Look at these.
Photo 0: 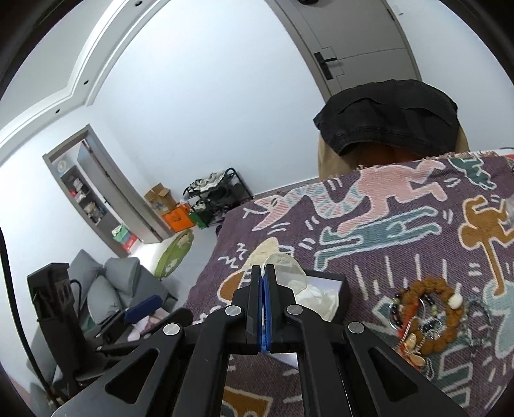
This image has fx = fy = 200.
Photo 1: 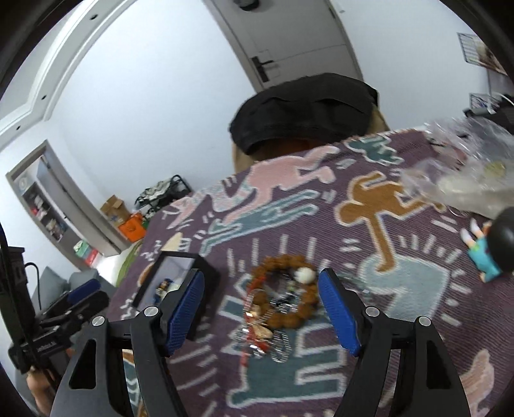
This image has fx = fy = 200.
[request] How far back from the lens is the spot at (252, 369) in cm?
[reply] 17.3
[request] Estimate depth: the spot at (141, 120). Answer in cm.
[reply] 144.4
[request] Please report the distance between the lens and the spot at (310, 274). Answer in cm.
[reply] 20.1
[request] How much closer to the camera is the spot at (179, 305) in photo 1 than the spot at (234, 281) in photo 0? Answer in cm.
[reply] 28.4
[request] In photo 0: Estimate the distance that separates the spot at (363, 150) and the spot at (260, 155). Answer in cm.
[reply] 134.3
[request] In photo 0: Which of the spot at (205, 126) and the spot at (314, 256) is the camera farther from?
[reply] spot at (205, 126)
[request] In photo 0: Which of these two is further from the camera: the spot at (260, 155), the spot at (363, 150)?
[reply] spot at (260, 155)
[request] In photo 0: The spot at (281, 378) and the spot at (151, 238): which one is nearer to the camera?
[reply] spot at (281, 378)
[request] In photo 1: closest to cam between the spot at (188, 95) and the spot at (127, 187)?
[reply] spot at (188, 95)
